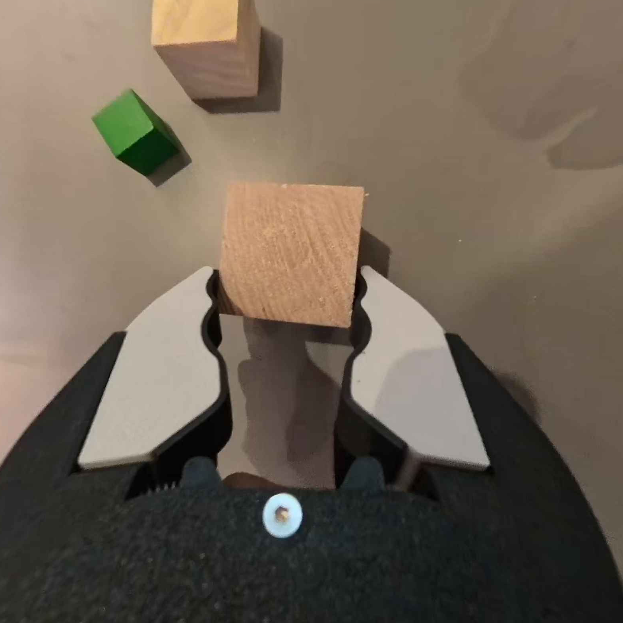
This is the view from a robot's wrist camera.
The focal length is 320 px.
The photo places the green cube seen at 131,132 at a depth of 14 cm.
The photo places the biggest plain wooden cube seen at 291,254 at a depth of 11 cm.
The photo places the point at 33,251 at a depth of 18 cm.
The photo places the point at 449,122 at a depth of 16 cm.
